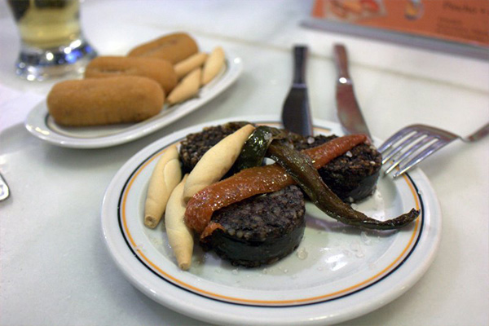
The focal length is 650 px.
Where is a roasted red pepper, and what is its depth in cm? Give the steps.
Pixel: (257, 183)
Edge pixels: (185, 216), (364, 136)
Apparent size = sqrt((364 - 185)^2 + (216 - 136)^2) = 196 px
True size: about 11.5 cm
Depth = focal length * true size / apparent size = 650 * 11.5 / 196 = 38.1 cm
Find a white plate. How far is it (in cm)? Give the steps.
Pixel: (128, 131)
Edge pixels: (33, 134), (240, 72)
Apparent size = sqrt((240 - 33)^2 + (134 - 72)^2) = 216 px
True size: about 16.4 cm
Depth = focal length * true size / apparent size = 650 * 16.4 / 216 = 49.4 cm
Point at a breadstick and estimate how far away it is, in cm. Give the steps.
Pixel: (178, 227)
Edge pixels: (184, 270), (185, 174)
Apparent size = sqrt((185 - 184)^2 + (270 - 174)^2) = 96 px
True size: about 5.5 cm
Depth = focal length * true size / apparent size = 650 * 5.5 / 96 = 37.2 cm
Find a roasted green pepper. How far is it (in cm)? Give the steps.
Pixel: (325, 193)
Edge pixels: (268, 152), (398, 227)
Apparent size = sqrt((398 - 268)^2 + (227 - 152)^2) = 150 px
True size: about 9.1 cm
Depth = focal length * true size / apparent size = 650 * 9.1 / 150 = 39.4 cm
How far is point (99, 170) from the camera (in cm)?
46.8
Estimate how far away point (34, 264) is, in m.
0.386
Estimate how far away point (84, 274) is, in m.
0.378
